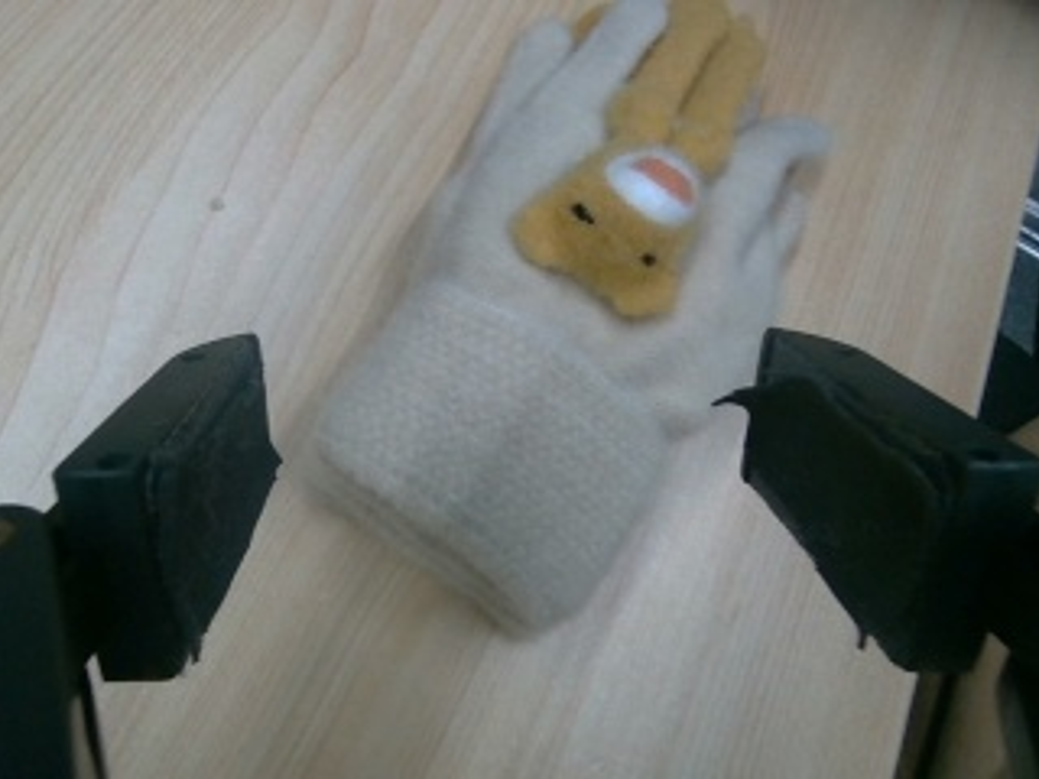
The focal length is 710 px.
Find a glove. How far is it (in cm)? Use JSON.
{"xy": [511, 407], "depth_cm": 15.0}
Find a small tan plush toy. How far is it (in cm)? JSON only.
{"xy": [605, 225], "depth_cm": 15.4}
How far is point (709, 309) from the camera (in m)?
0.165
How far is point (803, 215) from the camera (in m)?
0.222
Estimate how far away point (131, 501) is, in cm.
6.8
